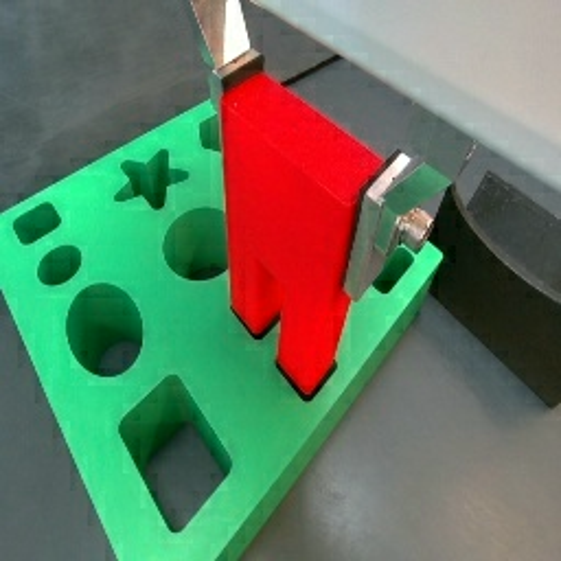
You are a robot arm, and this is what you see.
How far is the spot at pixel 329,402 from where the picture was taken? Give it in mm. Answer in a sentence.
The spot at pixel 329,402 lies at roughly 184 mm from the camera.
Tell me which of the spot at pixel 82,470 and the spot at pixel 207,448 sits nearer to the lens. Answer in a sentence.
Depth-wise, of the spot at pixel 82,470 and the spot at pixel 207,448, the nearer is the spot at pixel 82,470.
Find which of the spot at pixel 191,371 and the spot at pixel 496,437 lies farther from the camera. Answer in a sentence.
Between the spot at pixel 191,371 and the spot at pixel 496,437, the greater distance from the camera belongs to the spot at pixel 496,437.
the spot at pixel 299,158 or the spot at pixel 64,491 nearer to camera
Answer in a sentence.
Between the spot at pixel 299,158 and the spot at pixel 64,491, the one more in the foreground is the spot at pixel 299,158.
